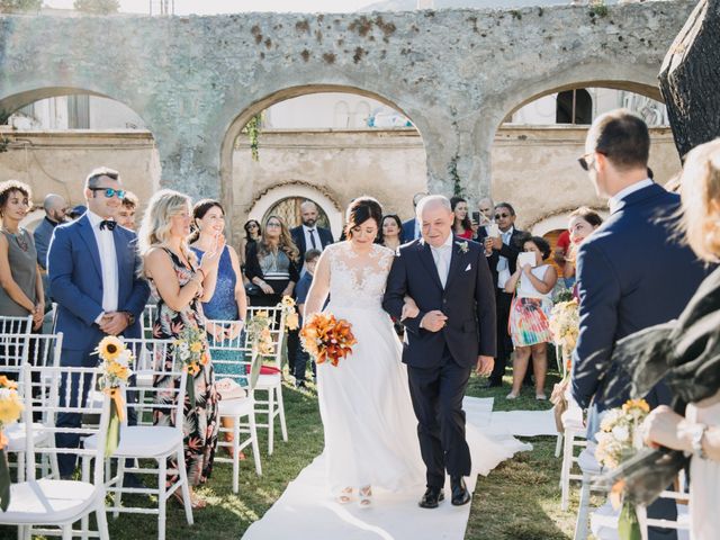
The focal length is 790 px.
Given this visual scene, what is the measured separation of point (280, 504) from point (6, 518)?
2197 mm

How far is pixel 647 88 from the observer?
11.5 meters

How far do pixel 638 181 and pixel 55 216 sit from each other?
717 cm

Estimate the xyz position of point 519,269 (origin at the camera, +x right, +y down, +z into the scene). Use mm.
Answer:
(1769, -6, 8742)

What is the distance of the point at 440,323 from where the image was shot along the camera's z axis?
5125 mm

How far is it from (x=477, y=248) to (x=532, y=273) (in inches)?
133

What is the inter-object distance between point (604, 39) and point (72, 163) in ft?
44.5

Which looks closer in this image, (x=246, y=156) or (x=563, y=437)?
(x=563, y=437)

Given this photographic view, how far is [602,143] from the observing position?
330 cm

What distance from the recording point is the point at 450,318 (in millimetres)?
5246

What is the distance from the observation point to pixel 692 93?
21.4 ft

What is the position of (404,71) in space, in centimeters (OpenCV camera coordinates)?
(65, -290, 1148)

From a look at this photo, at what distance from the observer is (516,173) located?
19125mm

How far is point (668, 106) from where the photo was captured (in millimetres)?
7000

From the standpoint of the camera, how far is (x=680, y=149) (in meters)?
6.78

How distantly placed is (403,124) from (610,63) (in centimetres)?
1173

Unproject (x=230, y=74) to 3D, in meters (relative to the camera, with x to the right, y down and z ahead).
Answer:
(-1.94, -2.91, 11.75)

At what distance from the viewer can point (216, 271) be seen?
239 inches

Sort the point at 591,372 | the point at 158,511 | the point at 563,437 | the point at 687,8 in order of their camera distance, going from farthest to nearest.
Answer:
the point at 687,8
the point at 563,437
the point at 158,511
the point at 591,372

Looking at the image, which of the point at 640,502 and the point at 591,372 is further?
the point at 591,372

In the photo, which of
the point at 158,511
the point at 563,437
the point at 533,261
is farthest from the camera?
the point at 533,261

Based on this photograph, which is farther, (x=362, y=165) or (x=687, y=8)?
(x=362, y=165)

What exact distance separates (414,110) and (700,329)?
963 centimetres
